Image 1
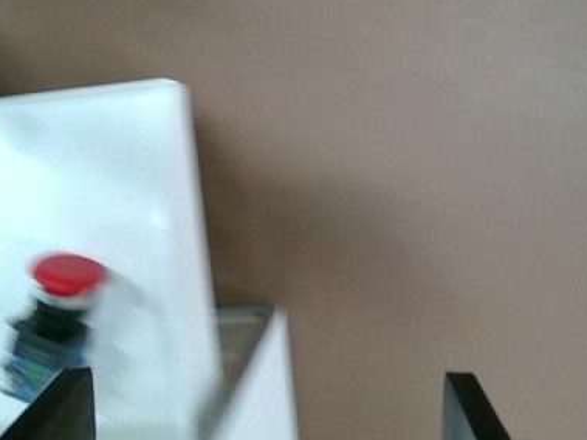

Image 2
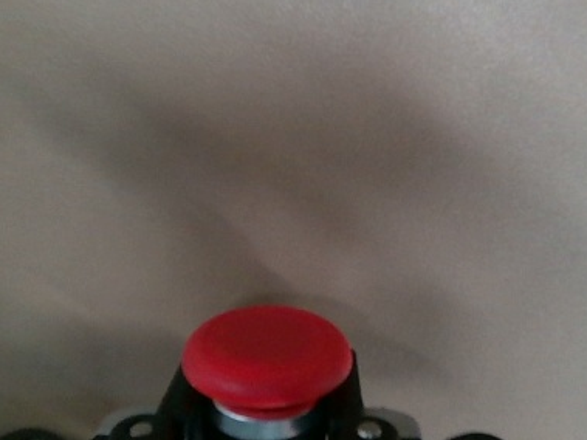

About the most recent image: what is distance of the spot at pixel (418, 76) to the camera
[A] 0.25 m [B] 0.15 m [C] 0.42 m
B
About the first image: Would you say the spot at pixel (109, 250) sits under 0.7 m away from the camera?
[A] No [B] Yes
B
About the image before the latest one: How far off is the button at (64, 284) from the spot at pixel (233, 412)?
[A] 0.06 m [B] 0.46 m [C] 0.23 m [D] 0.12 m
D
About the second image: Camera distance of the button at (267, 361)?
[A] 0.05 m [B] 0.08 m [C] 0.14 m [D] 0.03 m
C
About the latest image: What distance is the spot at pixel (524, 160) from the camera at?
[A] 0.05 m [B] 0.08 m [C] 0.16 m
C
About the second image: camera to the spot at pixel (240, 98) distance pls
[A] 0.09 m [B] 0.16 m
B
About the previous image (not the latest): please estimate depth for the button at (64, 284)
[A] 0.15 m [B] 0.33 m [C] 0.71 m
B
